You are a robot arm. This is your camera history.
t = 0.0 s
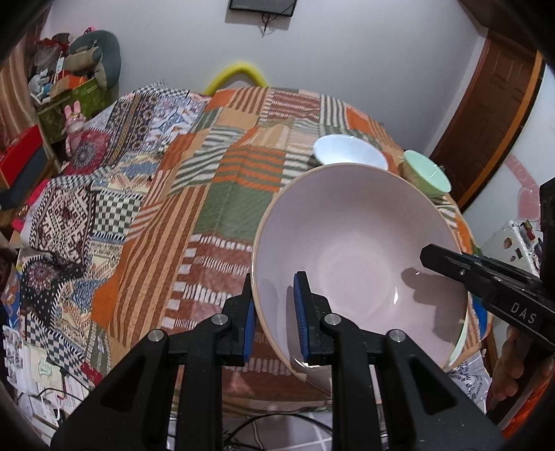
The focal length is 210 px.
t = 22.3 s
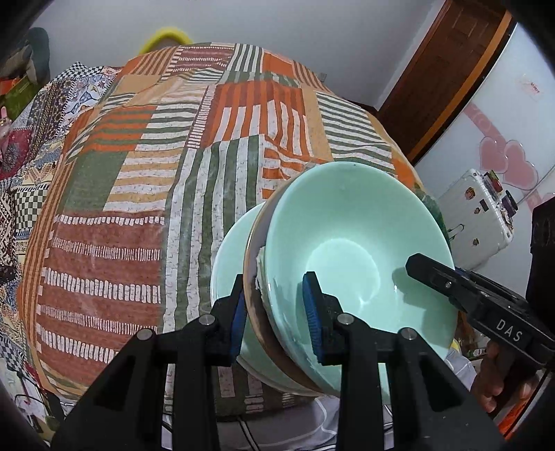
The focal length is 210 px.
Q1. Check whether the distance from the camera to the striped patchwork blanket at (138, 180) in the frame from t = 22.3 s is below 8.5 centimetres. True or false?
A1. false

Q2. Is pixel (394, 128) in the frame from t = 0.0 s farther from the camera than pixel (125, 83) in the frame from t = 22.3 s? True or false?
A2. true

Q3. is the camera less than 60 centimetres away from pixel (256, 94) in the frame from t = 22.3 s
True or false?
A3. true

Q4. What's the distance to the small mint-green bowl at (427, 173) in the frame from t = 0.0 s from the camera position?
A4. 44.2 centimetres

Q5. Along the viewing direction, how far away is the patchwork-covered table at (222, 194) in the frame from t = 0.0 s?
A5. 31.5 centimetres

